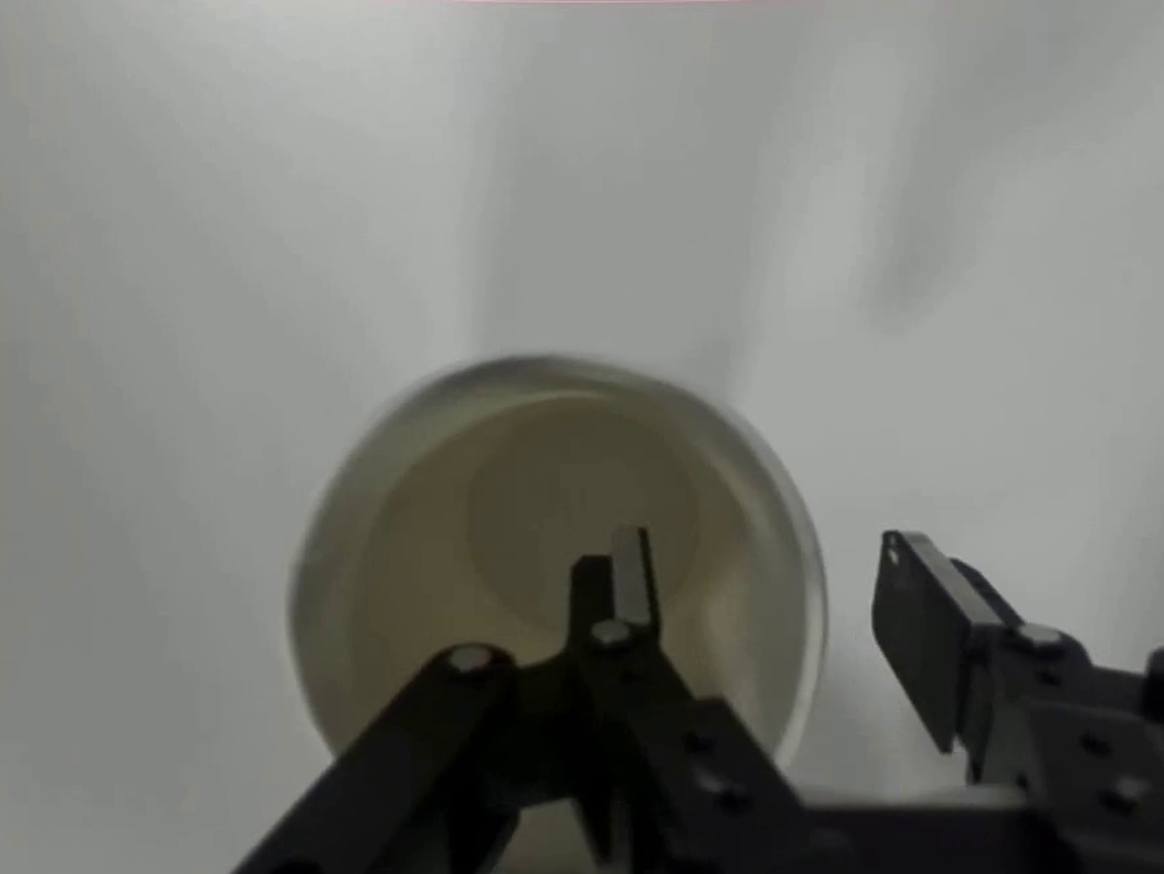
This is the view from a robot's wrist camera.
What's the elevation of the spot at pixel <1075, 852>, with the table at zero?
It's 14.0 centimeters up.
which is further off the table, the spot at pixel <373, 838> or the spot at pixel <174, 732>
The spot at pixel <373, 838> is higher.
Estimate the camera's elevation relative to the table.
The camera is at 21.5 centimeters.
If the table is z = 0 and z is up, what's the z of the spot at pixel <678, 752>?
Its height is 12.6 centimeters.
